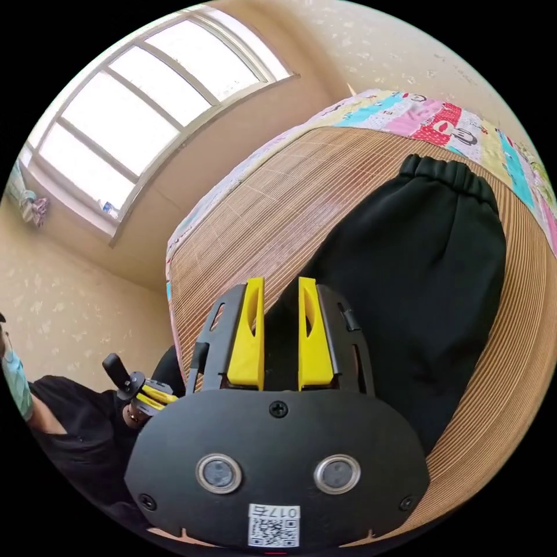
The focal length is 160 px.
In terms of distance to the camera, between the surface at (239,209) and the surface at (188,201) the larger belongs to the surface at (188,201).
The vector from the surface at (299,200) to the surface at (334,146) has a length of 9.9 in.
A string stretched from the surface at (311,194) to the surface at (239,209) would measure 8.4 in.
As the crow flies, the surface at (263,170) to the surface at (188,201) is 30.1 in.
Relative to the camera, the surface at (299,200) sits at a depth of 12.6 in.
